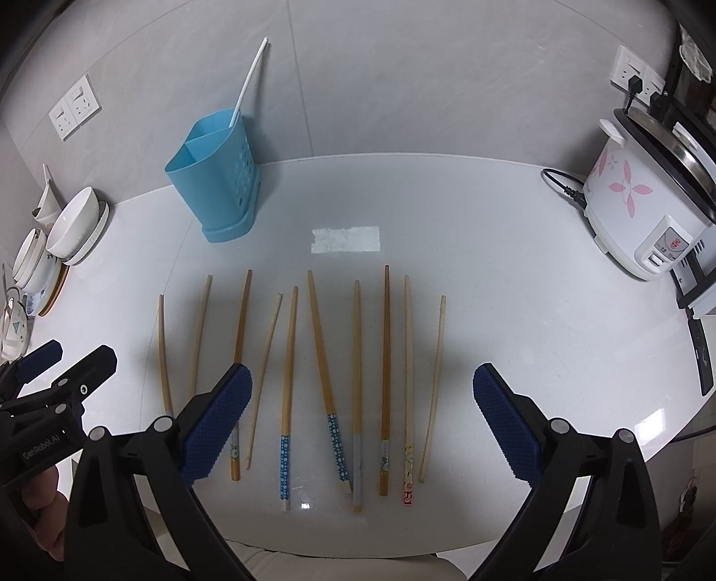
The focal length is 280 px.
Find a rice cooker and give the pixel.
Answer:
[645,201]

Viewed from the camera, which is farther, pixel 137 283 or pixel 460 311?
pixel 137 283

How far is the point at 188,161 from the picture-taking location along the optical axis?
288 mm

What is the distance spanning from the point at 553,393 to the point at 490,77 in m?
0.431

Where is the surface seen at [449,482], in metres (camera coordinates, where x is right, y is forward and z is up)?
(0.078, 0.199, -0.175)

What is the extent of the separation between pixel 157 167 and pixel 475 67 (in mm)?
583

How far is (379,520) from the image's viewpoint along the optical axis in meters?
0.183

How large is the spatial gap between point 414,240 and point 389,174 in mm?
137

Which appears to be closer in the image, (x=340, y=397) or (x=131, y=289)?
(x=340, y=397)

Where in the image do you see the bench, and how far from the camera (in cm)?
(515,277), 30.3 cm

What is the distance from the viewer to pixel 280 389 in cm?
24.9

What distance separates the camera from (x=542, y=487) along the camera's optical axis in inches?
1.61

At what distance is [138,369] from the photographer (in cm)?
25.3

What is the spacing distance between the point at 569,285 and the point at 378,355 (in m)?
0.272

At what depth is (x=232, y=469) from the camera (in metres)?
0.204

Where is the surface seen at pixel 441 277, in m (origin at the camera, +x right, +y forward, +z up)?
(0.088, 0.306, 0.015)

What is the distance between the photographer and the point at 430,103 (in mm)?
338

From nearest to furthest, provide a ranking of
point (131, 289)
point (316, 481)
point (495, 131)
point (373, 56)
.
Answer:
point (316, 481)
point (373, 56)
point (131, 289)
point (495, 131)

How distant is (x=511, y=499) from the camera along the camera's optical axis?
0.181 meters
